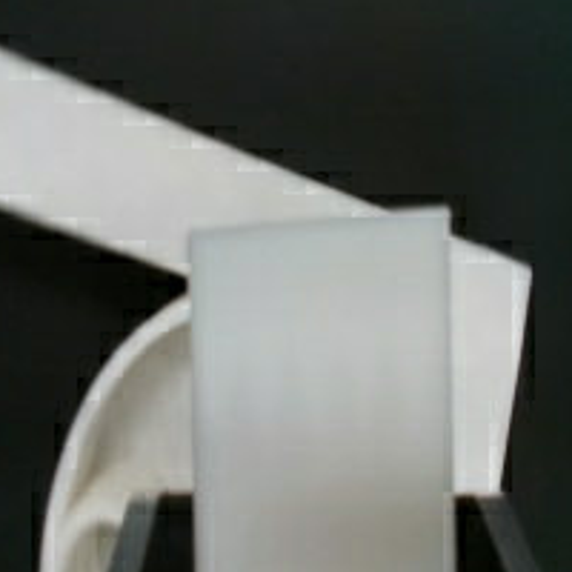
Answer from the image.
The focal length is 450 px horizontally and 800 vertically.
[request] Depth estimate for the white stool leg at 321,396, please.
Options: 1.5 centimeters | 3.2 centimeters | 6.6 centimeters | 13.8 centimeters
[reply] 6.6 centimeters
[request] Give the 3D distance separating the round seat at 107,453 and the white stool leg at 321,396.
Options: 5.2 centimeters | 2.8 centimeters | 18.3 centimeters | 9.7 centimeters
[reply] 9.7 centimeters
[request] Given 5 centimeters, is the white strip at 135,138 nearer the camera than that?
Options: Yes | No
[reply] No
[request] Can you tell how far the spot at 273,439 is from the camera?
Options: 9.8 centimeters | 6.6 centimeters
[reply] 6.6 centimeters
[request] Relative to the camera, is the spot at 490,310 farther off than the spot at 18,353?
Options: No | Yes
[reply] No
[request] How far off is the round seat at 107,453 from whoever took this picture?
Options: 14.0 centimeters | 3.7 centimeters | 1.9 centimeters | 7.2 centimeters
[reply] 14.0 centimeters
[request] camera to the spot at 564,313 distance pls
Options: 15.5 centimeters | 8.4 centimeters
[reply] 15.5 centimeters
